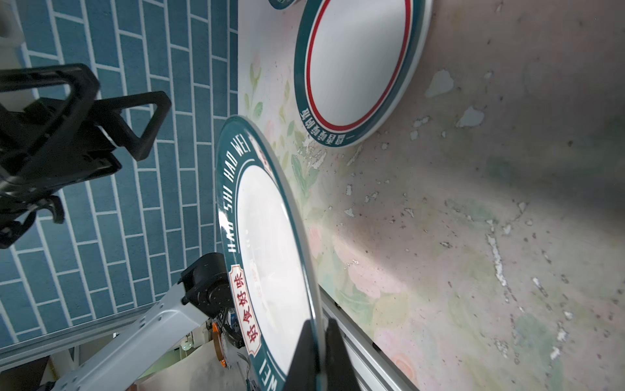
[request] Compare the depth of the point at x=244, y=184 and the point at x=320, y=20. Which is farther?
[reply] It's the point at x=320, y=20.
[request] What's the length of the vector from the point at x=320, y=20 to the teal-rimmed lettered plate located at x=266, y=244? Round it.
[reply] roughly 25 cm
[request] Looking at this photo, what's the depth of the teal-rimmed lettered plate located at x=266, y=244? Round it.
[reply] Approximately 16 cm.
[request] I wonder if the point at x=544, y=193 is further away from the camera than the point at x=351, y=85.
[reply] no
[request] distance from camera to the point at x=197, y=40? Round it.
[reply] The depth is 49 cm.
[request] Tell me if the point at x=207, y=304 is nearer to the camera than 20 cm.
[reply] no
